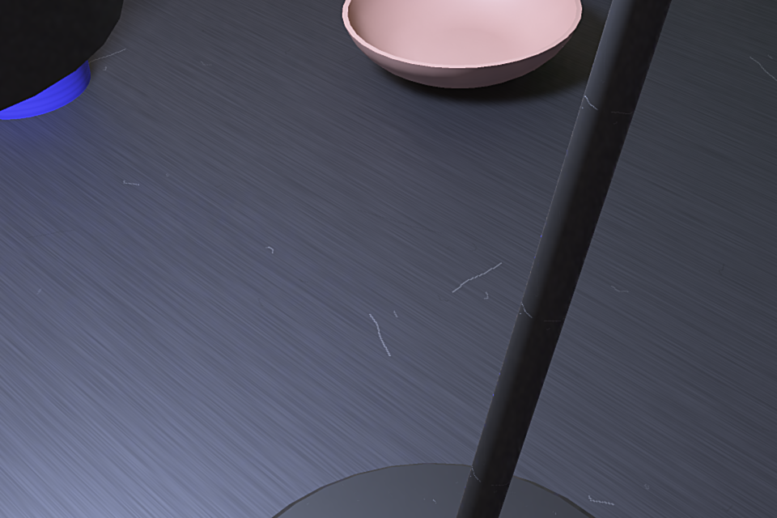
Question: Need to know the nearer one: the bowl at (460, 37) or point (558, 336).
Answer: point (558, 336)

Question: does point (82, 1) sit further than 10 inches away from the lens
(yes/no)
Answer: no

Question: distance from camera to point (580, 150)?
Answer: 10.9 inches

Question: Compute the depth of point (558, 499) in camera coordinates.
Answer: 17.0 inches

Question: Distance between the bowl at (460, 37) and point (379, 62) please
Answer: 3.1 inches

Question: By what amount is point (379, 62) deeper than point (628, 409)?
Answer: 7.0 inches

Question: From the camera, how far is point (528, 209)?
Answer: 23.5 inches

